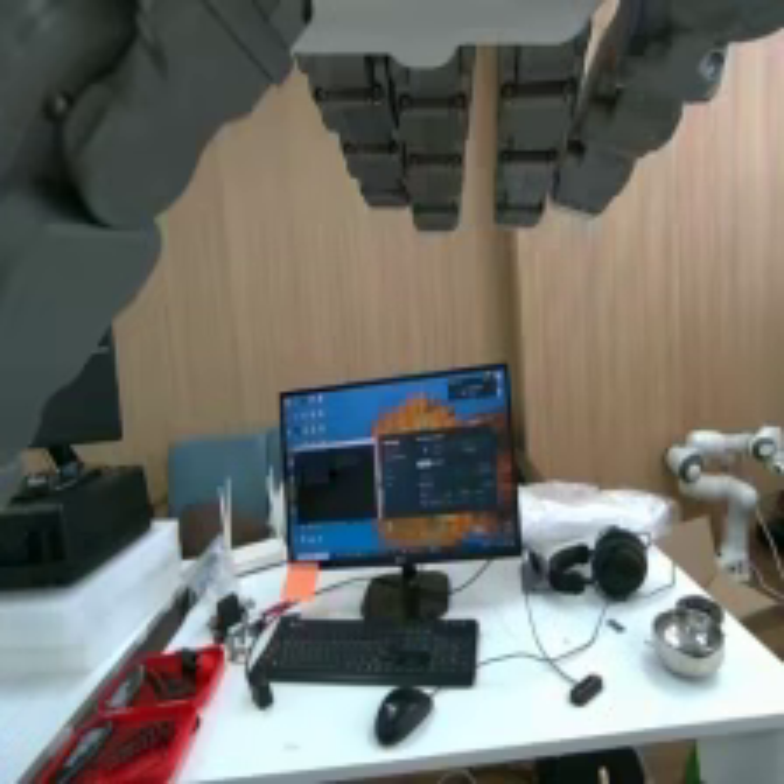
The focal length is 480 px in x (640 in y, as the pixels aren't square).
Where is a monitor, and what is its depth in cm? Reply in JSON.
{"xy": [411, 470], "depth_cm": 109.9}
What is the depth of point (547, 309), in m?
2.52
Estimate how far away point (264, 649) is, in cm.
100.5
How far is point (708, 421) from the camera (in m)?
2.59
